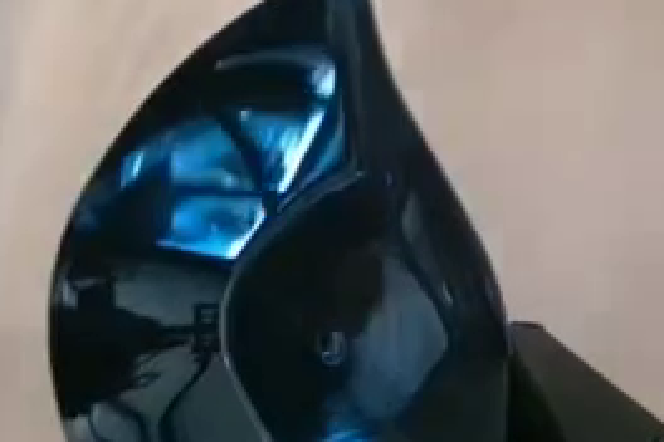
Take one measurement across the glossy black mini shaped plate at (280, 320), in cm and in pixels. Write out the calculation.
Physical size ≈ 5.5 cm
Edge pixels: (57, 251), (480, 246)
Apparent size = √((480 - 57)² + (251 - 246)²) = 423 px
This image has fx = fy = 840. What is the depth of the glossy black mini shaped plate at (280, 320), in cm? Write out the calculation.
Depth = focal length · physical size / apparent size = 840 · 5.5 / 423 = 10.9 cm
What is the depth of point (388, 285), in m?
0.104
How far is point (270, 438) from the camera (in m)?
0.104
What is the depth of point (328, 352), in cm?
10.4
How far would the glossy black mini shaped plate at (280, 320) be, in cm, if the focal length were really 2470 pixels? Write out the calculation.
Depth = focal length · physical size / apparent size = 2470 · 5.5 / 423 = 32.1 cm
